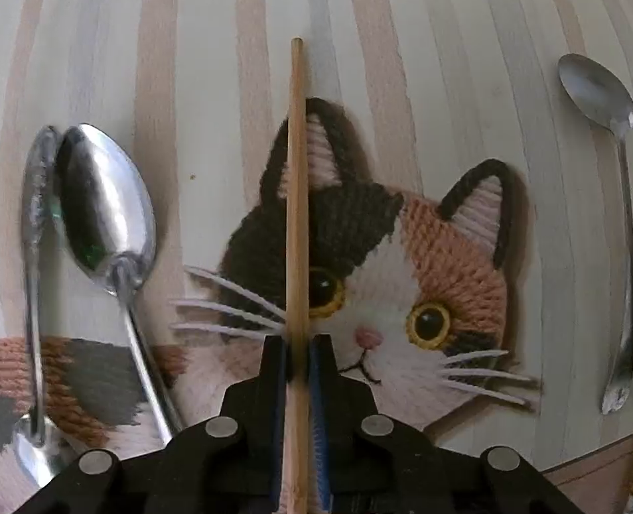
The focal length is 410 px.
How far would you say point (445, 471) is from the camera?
0.07 m

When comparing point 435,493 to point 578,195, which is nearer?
point 435,493

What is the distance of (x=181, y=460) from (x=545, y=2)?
213mm

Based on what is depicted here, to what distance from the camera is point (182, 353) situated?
130mm

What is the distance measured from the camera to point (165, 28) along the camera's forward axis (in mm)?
129

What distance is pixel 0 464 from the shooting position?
0.12 meters

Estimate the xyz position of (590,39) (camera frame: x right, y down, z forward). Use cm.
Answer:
(13.1, -9.9, 13.8)

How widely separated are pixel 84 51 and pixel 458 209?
0.15 m

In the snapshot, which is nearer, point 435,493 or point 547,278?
point 435,493

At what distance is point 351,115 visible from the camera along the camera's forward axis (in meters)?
0.13

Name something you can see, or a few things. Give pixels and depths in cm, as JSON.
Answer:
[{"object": "knitted cat-shaped mat", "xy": [396, 268], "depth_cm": 13.3}, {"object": "bamboo chopstick", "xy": [296, 202], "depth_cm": 12.8}]

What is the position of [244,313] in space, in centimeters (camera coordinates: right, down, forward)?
(-2.3, 1.9, 13.1)

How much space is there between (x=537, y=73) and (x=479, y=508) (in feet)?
0.51

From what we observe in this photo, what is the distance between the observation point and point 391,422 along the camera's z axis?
0.08 metres

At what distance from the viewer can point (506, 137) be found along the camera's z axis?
0.445 feet

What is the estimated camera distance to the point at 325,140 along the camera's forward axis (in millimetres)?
132

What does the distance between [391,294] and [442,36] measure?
9.9 centimetres

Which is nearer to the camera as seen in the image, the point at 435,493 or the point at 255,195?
the point at 435,493
